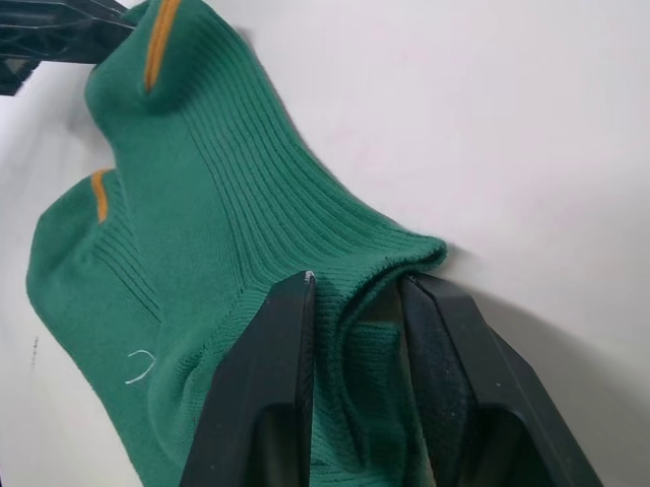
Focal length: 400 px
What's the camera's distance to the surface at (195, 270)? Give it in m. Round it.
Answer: The surface at (195, 270) lies at roughly 0.14 m from the camera.
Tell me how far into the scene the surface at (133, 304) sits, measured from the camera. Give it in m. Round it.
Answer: Looking through the camera, the surface at (133, 304) is about 0.16 m away.
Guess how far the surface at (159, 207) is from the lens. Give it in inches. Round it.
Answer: The surface at (159, 207) appears at a camera distance of 6 in.
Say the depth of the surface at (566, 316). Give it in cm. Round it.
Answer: The surface at (566, 316) sits 9 cm from the camera.
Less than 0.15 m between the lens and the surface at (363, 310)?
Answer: Yes
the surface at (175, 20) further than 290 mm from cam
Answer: No
